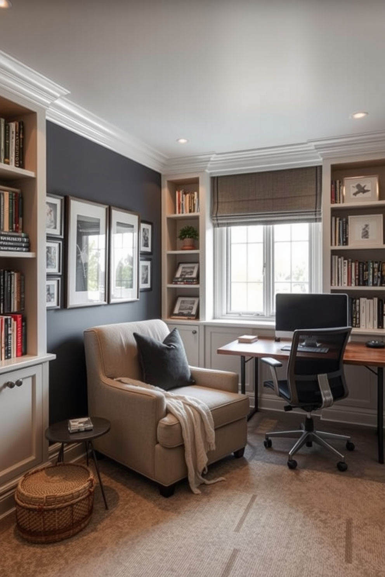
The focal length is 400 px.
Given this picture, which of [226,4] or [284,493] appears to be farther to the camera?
[284,493]

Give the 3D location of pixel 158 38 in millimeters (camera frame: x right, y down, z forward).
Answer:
(-171, -1272, 2047)

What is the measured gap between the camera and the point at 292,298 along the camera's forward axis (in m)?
3.49

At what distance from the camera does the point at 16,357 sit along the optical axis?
246cm

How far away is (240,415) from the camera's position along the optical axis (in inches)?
114

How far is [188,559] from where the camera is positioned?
1.91 m

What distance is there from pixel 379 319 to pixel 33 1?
3372mm

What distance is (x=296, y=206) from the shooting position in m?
4.01

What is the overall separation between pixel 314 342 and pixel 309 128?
182 cm

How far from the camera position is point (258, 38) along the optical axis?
2041mm

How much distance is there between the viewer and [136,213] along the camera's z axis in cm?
380

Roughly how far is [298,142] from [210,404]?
8.23 feet

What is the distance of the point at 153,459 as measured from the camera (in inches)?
96.5

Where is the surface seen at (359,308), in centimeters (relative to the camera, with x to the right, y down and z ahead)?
(151, 18, 364)

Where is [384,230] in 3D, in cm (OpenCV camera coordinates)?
(178, -54, 372)

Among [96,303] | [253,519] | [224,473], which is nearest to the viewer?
[253,519]

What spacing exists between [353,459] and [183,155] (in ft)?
10.3

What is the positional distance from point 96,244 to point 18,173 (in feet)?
3.10

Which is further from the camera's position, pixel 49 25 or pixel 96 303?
pixel 96 303

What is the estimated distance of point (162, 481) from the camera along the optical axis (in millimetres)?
2418

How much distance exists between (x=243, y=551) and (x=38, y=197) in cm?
228

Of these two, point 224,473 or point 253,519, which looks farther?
point 224,473

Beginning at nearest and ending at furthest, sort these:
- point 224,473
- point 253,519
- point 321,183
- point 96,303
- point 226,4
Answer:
point 226,4, point 253,519, point 224,473, point 96,303, point 321,183
